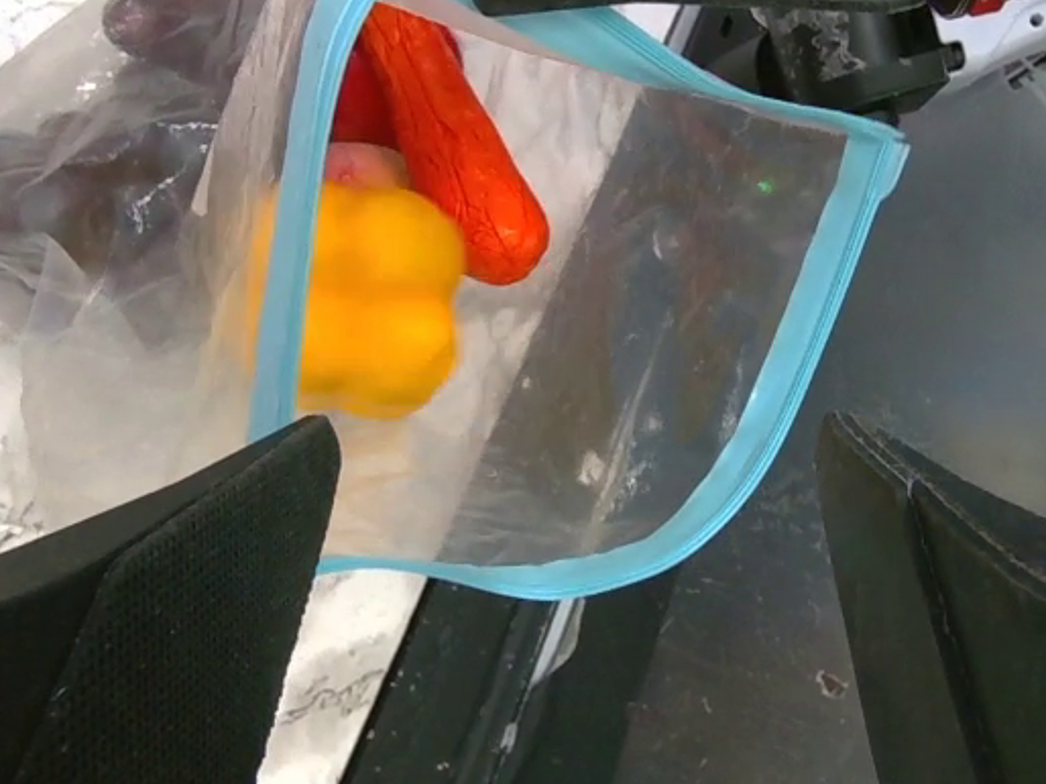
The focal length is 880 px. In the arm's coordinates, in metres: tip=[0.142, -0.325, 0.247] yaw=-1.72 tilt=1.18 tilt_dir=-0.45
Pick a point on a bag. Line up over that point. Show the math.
Bag: at (664, 292)
Where the gripper would land: (234, 477)
Error right in the image ≈ 0.209 m
Error up in the image ≈ 0.102 m
Image right, in the arm's axes = (cos(yaw), sin(yaw)) = (cos(-1.72), sin(-1.72)) = (-0.149, -0.989)
Image up, in the arm's axes = (-sin(yaw), cos(yaw)) = (0.989, -0.149)
Move = error right * image right + error up * image up = 0.209 * (-0.149, -0.989) + 0.102 * (0.989, -0.149) = (0.070, -0.222) m
New position = tip + move = (0.142, -0.325) + (0.070, -0.222) = (0.212, -0.547) m
Distance to move = sqrt(0.070^2 + (-0.222)^2) = 0.233 m
Lined up to begin with (within 0.02 m)? 0.233 >= 0.02, so no
